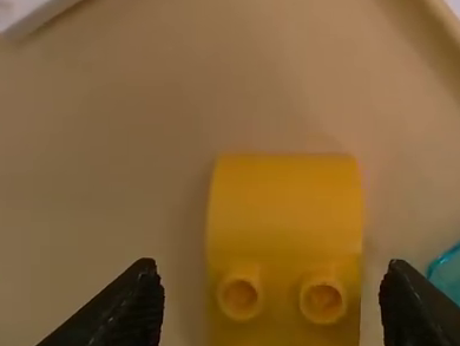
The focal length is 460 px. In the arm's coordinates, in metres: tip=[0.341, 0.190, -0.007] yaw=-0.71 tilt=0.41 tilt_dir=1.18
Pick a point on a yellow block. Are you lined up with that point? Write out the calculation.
Yellow block: pixel (283, 221)
Going straight down, the gripper lands at: (269, 285)
Error right in the image: about 0.004 m
Error up in the image: about 0.017 m
Image right, in the arm's axes = (cos(yaw), sin(yaw)) = (cos(-0.71), sin(-0.71)) = (0.758, -0.652)
Image up, in the arm's axes = (-sin(yaw), cos(yaw)) = (0.652, 0.758)
Move = error right * image right + error up * image up = 0.004 * (0.758, -0.652) + 0.017 * (0.652, 0.758) = (0.014, 0.010) m
Goal = tip + move = (0.341, 0.190) + (0.014, 0.010) = (0.355, 0.200) m
Distance to move = sqrt(0.014^2 + 0.010^2) = 0.017 m
Lined up (within 0.02 m)? 0.017 < 0.02, so yes
